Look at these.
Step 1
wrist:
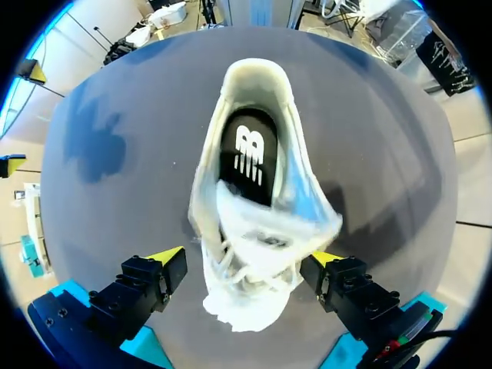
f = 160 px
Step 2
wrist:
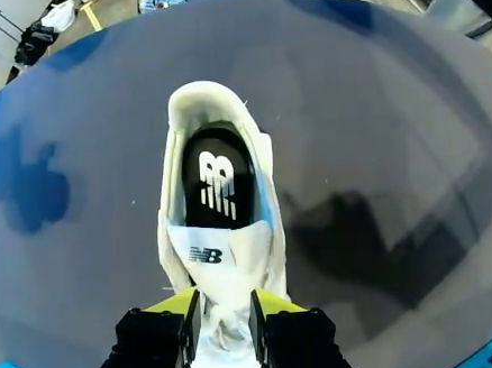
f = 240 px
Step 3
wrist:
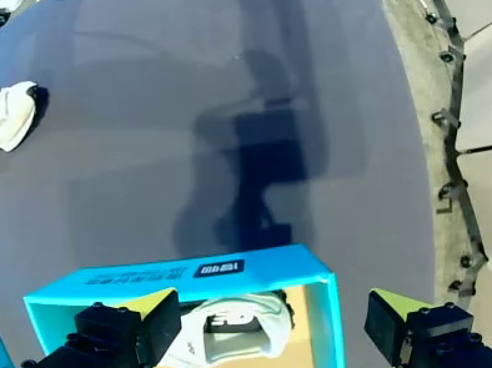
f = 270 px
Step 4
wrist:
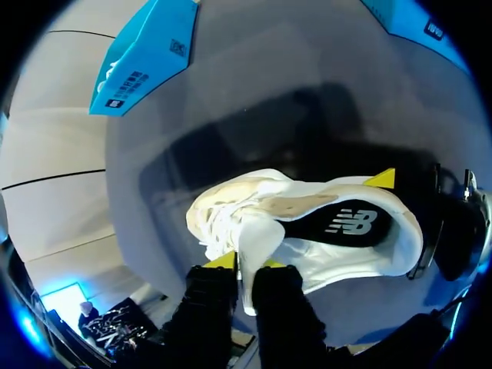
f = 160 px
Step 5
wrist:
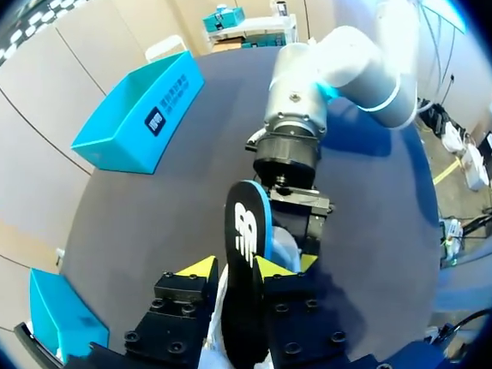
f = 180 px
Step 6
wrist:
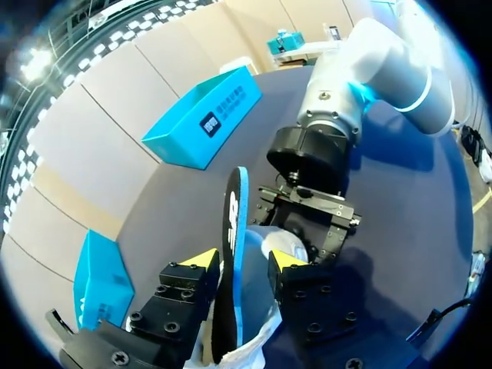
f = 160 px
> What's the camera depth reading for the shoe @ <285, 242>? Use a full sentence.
In camera coordinates, the shoe @ <285, 242> has a depth of 4.8 inches.
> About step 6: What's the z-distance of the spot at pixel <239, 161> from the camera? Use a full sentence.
The camera sees the spot at pixel <239, 161> at a depth of 14.8 inches.
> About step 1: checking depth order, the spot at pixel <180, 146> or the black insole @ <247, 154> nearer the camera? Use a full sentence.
The nearer to the camera, of the spot at pixel <180, 146> and the black insole @ <247, 154>, is the black insole @ <247, 154>.
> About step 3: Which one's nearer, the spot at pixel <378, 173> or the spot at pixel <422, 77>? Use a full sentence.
Between the spot at pixel <378, 173> and the spot at pixel <422, 77>, the one more in the foreground is the spot at pixel <378, 173>.
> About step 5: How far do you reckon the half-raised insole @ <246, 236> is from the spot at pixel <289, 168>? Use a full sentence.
The half-raised insole @ <246, 236> and the spot at pixel <289, 168> are 3.1 inches apart.
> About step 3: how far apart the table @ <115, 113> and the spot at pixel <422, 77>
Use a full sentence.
distance from the table @ <115, 113> to the spot at pixel <422, 77> is roughly 59.3 inches
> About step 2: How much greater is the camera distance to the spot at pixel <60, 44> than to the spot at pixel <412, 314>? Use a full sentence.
The extra depth of the spot at pixel <60, 44> over the spot at pixel <412, 314> is 39.9 inches.
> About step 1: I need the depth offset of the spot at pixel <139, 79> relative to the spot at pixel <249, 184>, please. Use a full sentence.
Taking the spot at pixel <249, 184> as the reference, the spot at pixel <139, 79> is farther away by 2.0 inches.
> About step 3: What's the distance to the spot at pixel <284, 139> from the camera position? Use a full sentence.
The z-distance from the camera to the spot at pixel <284, 139> is 14.4 inches.
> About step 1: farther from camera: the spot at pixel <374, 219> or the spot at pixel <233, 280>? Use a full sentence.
Ranking the spot at pixel <374, 219> and the spot at pixel <233, 280> by depth, the farther comes out as the spot at pixel <374, 219>.
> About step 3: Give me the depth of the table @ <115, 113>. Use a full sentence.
The picture puts the table @ <115, 113> at a depth of 14.6 inches.
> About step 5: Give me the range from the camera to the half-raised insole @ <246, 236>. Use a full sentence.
Along the camera's viewing axis, the half-raised insole @ <246, 236> is 5.3 inches out.
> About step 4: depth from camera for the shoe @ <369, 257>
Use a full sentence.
The shoe @ <369, 257> has a depth from the camera of 4.6 inches.
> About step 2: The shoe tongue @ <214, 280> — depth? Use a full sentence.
The shoe tongue @ <214, 280> lies at roughly 4.7 inches from the camera.
